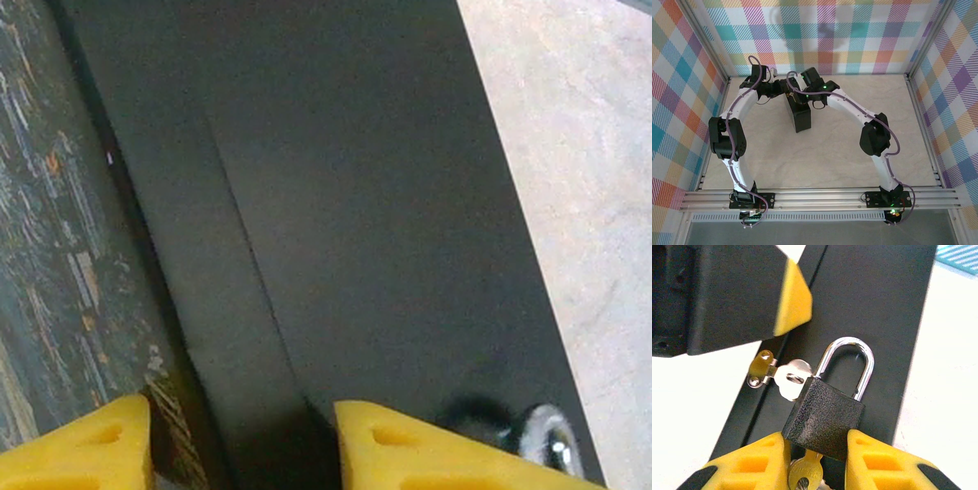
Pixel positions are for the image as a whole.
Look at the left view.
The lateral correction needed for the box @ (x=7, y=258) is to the left.
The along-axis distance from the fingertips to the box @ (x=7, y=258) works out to 3 cm.
